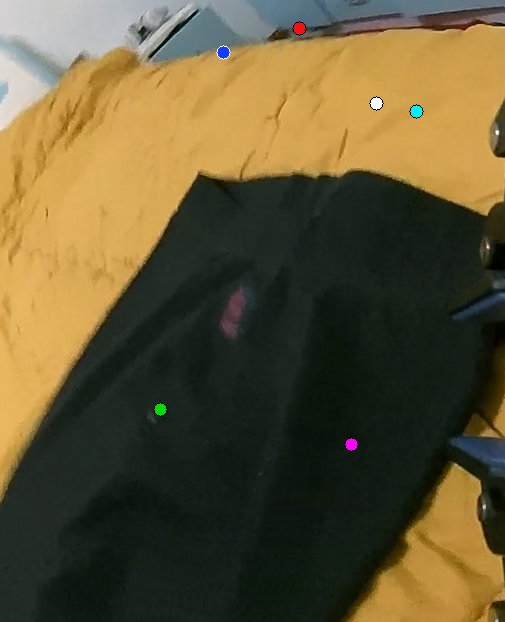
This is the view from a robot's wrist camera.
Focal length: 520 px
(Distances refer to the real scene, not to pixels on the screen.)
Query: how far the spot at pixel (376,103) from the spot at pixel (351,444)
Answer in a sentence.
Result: The distance from the spot at pixel (376,103) to the spot at pixel (351,444) is 26.5 centimetres.
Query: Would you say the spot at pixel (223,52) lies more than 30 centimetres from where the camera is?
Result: yep
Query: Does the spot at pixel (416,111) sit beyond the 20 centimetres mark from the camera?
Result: yep
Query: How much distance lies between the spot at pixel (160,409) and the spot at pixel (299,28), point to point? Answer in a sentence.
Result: The vector from the spot at pixel (160,409) to the spot at pixel (299,28) has a length of 214.3 centimetres.
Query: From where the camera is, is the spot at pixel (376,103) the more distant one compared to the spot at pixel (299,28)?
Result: nope
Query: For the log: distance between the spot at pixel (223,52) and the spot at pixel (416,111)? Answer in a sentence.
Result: The segment joining the spot at pixel (223,52) and the spot at pixel (416,111) has a length of 58.3 centimetres.
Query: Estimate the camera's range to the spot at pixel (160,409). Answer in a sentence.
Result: The depth at the spot at pixel (160,409) is 31.1 centimetres.
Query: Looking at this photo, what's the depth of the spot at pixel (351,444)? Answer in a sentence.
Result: Relative to the camera, the spot at pixel (351,444) sits at a depth of 20.1 centimetres.
